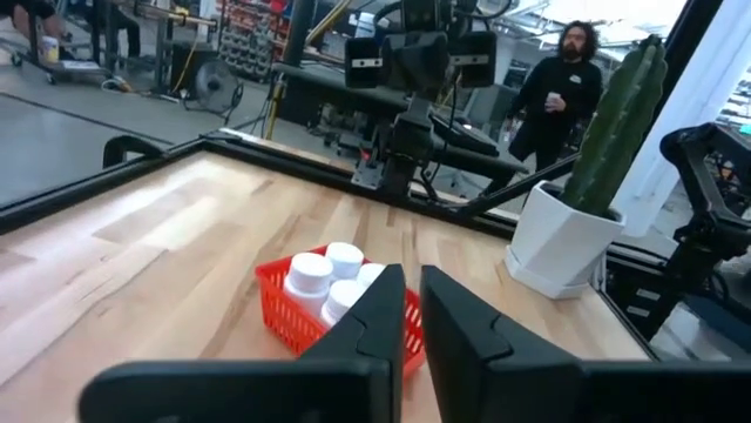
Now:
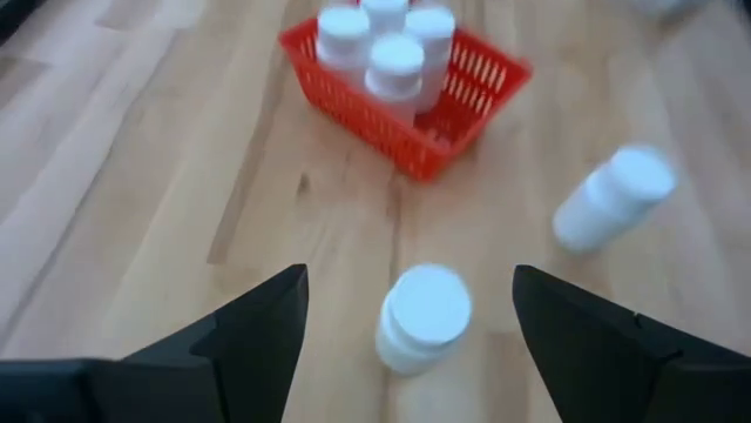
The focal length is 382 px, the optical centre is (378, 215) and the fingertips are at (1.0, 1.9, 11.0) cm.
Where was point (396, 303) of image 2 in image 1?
out of view
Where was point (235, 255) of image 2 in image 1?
out of view
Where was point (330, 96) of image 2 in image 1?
[287, 321]
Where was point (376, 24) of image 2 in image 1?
[337, 269]
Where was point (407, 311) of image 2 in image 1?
out of view
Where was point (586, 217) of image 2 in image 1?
out of view
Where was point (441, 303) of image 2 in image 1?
out of view
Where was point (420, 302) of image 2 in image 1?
out of view
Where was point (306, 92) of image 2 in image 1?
[266, 316]
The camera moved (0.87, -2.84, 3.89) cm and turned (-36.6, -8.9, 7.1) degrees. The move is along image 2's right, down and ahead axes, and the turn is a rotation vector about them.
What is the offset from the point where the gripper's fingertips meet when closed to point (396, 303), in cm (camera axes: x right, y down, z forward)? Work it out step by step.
In image 1: out of view, so can't triangulate
Estimated depth ≈ 16.6 cm
Right of the camera = (x - centre x) * depth / focal length = (396 - 378) * 16.6 / 382 = 0.8 cm
Down from the camera = (y - centre y) * depth / focal length = (303 - 215) * 16.6 / 382 = 3.8 cm
From the fingertips = (right, down, depth) - fingertips = (0.8, 3.8, 16.6) - (1.0, 1.9, 11.0) = (-0.2, 1.9, 5.6) cm
Between the fingers? no
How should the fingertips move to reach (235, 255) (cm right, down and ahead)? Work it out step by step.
In image 1: out of view, so can't triangulate
Estimated depth ≈ 24.3 cm
Right of the camera = (x - centre x) * depth / focal length = (235 - 378) * 24.3 / 382 = -9.1 cm
Down from the camera = (y - centre y) * depth / focal length = (255 - 215) * 24.3 / 382 = 2.5 cm
From the fingertips = (right, down, depth) - fingertips = (-9.1, 2.5, 24.3) - (1.0, 1.9, 11.0) = (-10.1, 0.6, 13.3) cm
Between the fingers? no
